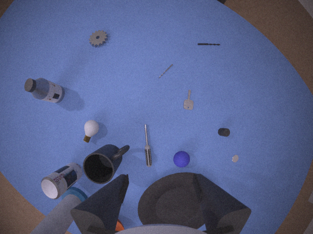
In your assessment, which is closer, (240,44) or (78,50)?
(78,50)

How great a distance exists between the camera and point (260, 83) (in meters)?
0.400

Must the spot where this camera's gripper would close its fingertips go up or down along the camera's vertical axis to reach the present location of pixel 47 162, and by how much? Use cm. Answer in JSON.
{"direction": "down", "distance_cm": 7.9}

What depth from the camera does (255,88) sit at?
0.397m

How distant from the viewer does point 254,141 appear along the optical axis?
0.391 meters

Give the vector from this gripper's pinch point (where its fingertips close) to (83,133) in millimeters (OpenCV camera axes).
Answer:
(-199, -17, 219)

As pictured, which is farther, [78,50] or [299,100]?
[299,100]

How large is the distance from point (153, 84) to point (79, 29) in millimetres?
312

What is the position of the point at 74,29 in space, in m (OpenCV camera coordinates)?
(-0.267, -0.287, 0.353)

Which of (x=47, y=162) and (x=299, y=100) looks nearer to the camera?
(x=47, y=162)

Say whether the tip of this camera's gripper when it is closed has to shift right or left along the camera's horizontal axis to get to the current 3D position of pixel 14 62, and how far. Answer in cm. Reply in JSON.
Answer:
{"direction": "left", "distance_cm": 55.1}

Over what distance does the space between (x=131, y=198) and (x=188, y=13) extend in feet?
2.005

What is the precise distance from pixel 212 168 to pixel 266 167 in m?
0.246

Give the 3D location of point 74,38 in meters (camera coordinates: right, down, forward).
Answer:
(-0.260, -0.252, 0.353)

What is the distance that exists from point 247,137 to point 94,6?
2.242ft

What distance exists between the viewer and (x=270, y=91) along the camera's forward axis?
1.325 feet

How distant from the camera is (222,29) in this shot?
0.395 meters

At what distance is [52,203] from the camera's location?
329 millimetres

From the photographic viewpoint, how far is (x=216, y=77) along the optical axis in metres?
0.385

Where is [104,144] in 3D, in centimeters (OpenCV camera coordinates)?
(-13.7, 7.2, 35.3)

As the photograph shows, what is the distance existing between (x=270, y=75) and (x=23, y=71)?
0.913 meters

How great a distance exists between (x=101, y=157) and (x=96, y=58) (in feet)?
0.895

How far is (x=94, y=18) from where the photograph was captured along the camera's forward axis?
36.0 centimetres

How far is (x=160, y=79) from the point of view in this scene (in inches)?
14.59

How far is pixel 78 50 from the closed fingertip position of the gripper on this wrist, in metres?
0.420
